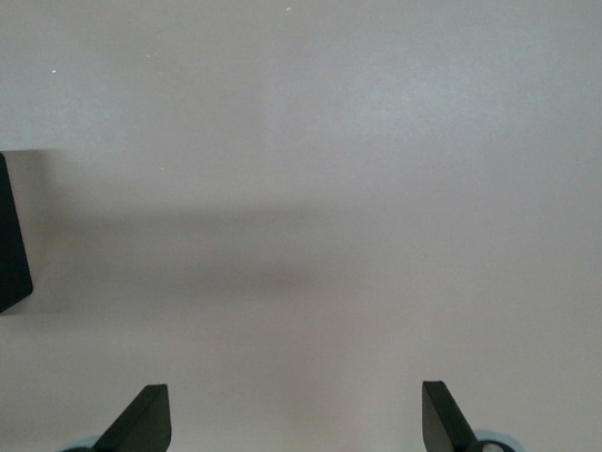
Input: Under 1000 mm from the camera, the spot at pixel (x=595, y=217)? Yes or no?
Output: Yes.
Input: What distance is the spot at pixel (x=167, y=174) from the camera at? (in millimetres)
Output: 641 mm.
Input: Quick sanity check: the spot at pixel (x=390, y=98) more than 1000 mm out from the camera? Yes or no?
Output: No.
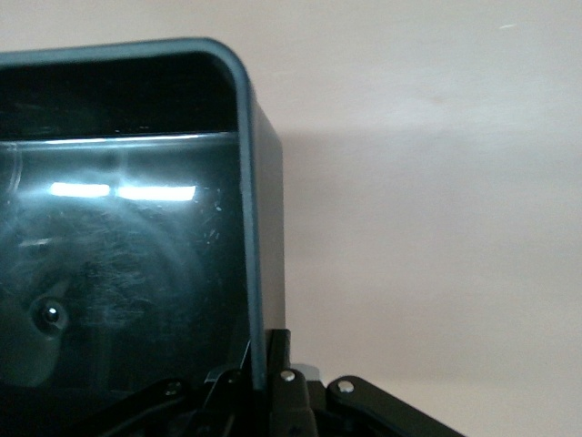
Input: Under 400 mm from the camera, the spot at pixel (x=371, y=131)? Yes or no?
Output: Yes.
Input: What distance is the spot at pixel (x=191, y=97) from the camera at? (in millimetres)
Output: 134 mm.
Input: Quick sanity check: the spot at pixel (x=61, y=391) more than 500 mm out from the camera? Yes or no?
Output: No.
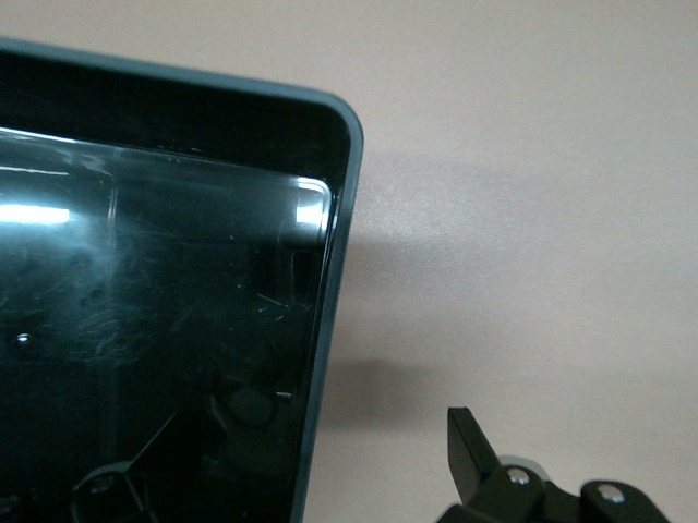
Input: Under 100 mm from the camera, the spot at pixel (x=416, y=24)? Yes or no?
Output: No.
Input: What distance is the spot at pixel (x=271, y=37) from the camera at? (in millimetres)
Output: 214 mm.
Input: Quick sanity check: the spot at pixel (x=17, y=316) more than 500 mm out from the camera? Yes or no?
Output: No.
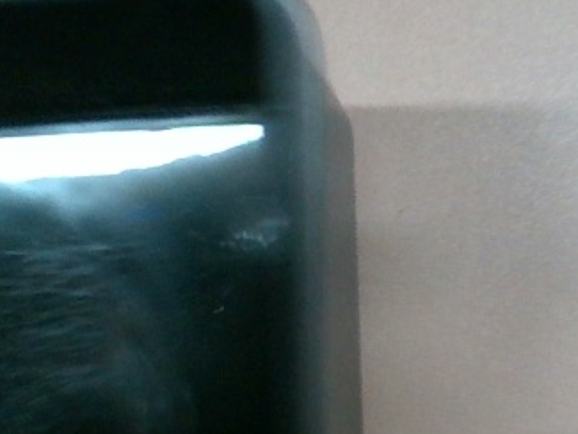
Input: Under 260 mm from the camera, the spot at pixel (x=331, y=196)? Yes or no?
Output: Yes.
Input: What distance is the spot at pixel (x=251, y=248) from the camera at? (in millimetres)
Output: 203 mm.
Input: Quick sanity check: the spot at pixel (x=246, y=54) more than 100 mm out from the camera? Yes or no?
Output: Yes.
